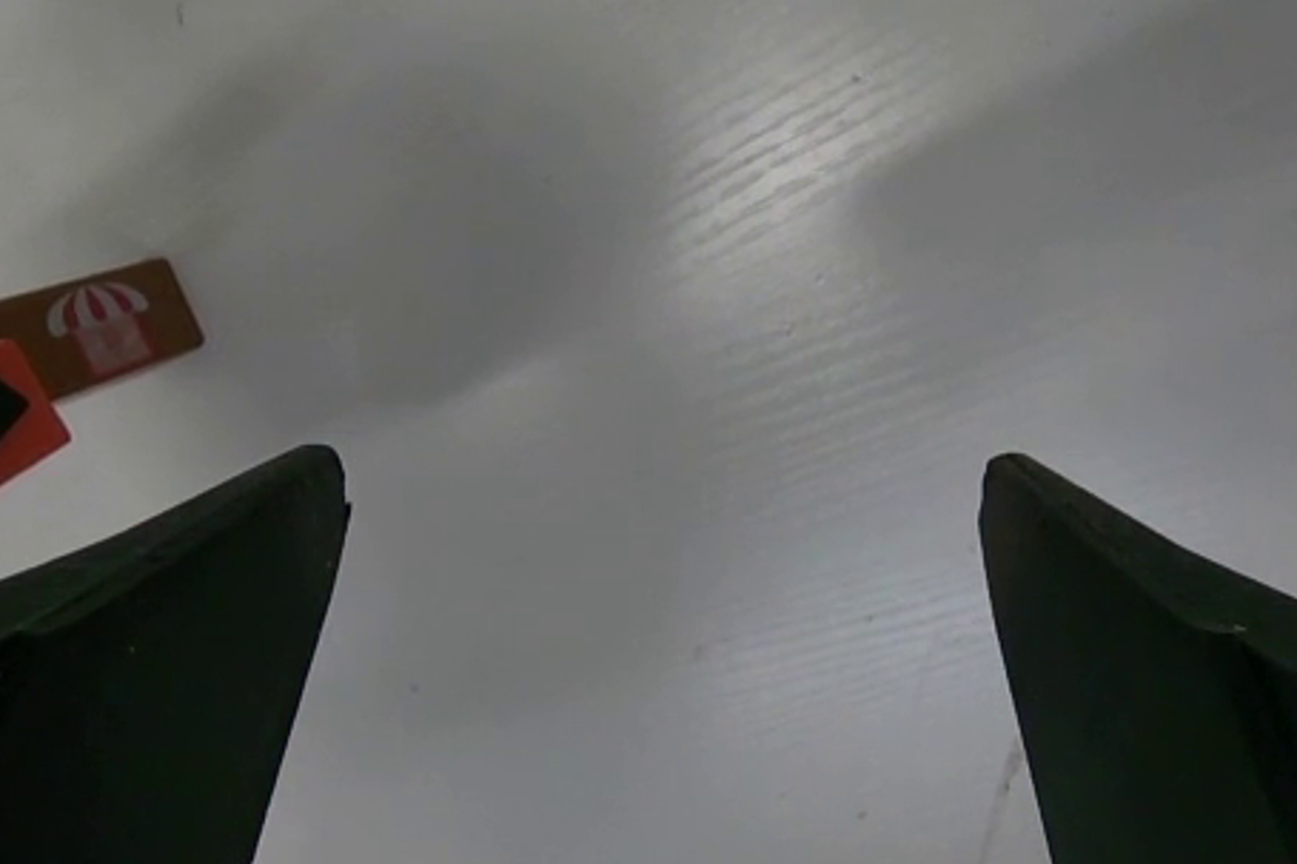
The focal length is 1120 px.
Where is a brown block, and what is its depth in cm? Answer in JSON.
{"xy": [95, 326], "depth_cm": 30.9}
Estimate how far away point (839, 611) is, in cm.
28.8
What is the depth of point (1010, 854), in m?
0.290
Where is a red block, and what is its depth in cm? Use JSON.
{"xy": [38, 432], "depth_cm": 27.0}
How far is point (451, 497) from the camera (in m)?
0.322
